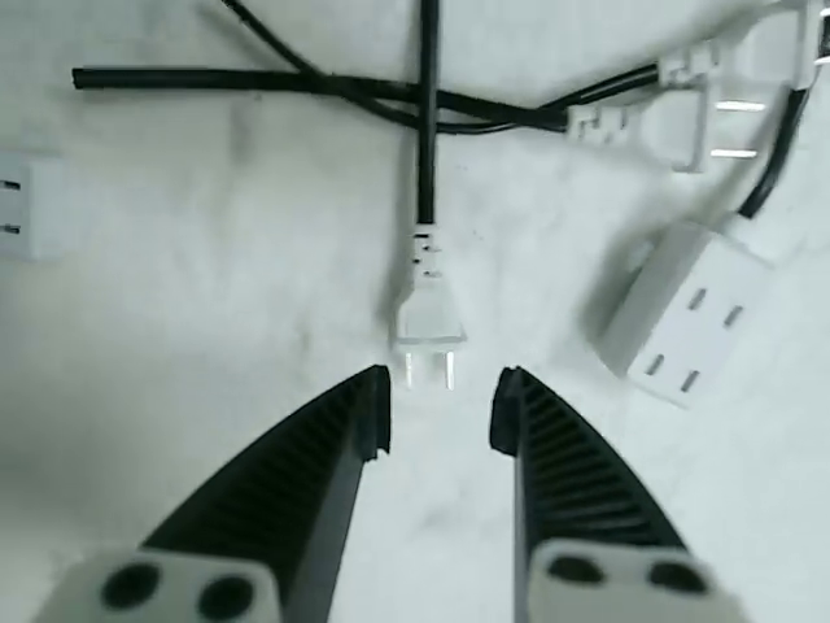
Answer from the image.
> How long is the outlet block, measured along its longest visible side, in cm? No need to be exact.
5
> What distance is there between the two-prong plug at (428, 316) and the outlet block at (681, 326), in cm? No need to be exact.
7
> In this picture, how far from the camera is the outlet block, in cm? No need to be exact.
16
